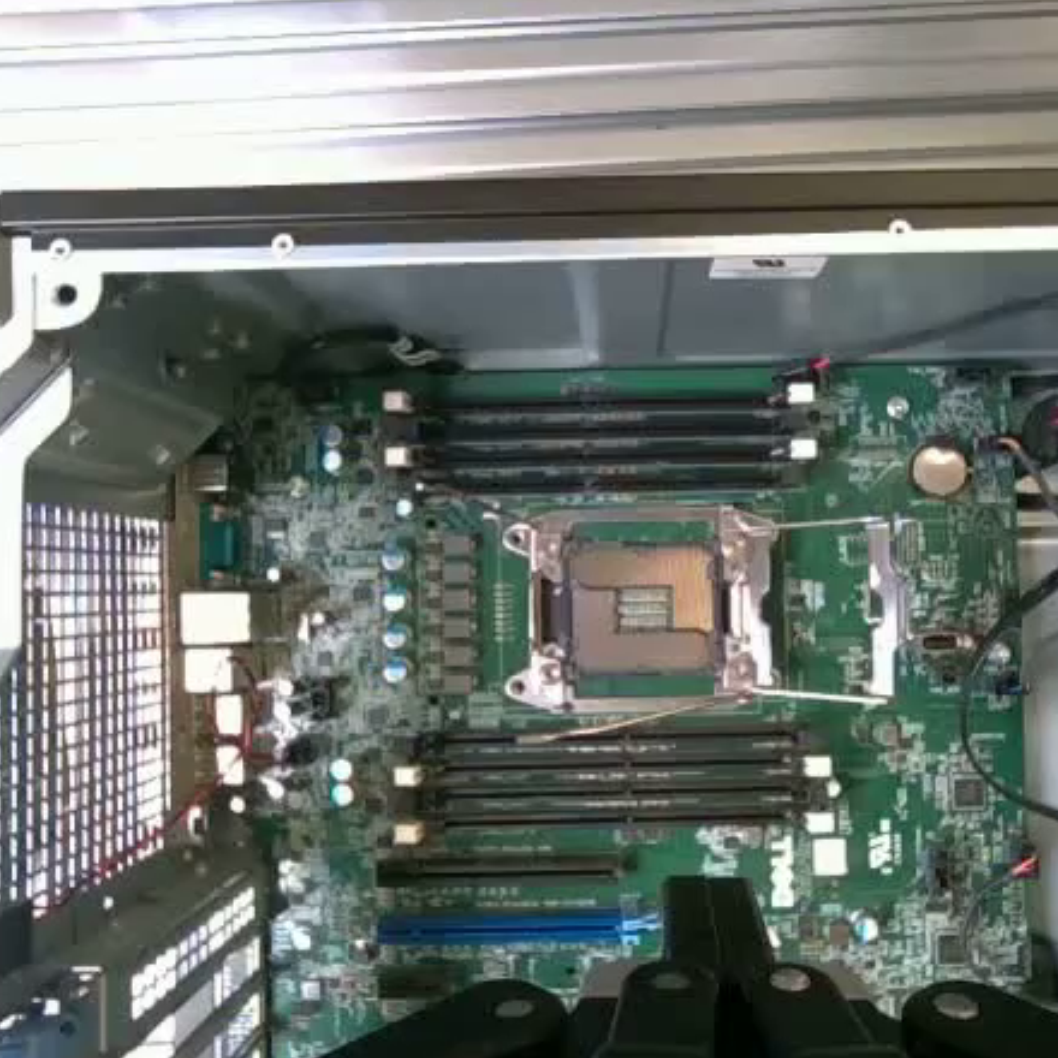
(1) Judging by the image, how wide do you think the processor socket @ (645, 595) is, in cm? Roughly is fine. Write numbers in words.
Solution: nine centimetres
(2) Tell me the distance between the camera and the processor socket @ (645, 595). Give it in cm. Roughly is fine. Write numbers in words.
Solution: thirty-six centimetres
